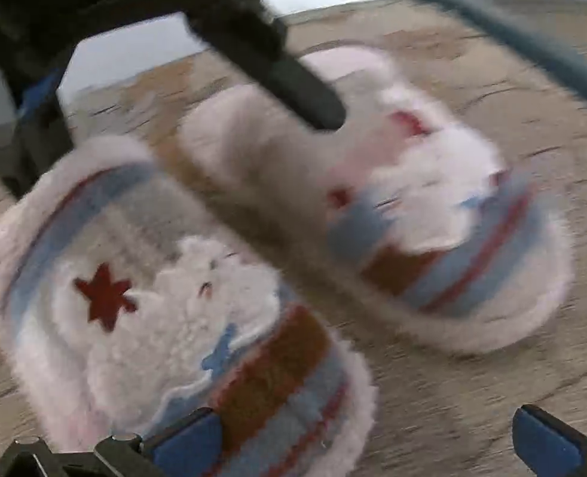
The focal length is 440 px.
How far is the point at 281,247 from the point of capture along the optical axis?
25.5cm

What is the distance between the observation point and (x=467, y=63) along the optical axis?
1.289ft

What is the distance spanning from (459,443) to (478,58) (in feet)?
1.231

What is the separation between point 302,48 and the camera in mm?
433

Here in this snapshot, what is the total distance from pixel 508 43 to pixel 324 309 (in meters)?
0.385

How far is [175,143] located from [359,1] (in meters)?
0.324

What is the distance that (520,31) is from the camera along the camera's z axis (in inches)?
16.12

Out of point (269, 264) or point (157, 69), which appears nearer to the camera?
point (269, 264)

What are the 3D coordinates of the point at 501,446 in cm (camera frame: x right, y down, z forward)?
(9.0, 9.1, 16.6)

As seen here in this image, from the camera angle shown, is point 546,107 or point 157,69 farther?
point 157,69

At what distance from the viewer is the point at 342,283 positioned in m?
0.228

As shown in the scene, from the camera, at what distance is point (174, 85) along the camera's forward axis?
0.411 metres

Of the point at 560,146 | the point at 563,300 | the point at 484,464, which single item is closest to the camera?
the point at 484,464

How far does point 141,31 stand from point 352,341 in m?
0.370

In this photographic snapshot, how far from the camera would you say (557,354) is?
0.191m

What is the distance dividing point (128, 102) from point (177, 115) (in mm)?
74

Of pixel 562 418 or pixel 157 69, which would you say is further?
pixel 157 69

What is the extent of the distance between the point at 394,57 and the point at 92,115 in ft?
0.973

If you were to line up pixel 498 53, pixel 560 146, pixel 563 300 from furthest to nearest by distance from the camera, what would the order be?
pixel 498 53, pixel 560 146, pixel 563 300

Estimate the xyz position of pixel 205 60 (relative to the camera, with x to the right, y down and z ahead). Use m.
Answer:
(-0.097, -0.189, 0.441)

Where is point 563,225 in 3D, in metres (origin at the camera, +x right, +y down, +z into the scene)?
(0.169, -0.013, 0.246)

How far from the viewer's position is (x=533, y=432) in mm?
94

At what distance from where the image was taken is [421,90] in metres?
0.359
